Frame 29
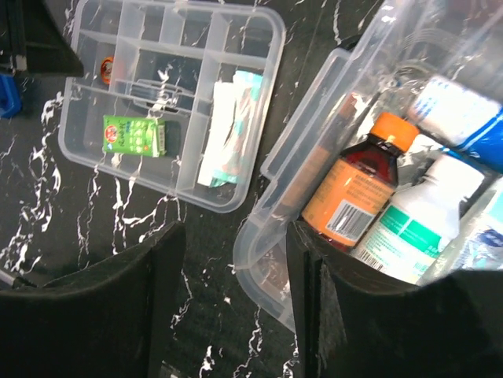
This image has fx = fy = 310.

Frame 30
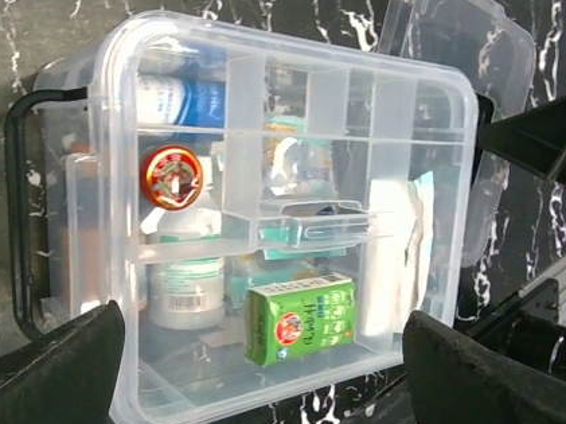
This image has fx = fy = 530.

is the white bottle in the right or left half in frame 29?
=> Right.
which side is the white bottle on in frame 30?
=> Left.
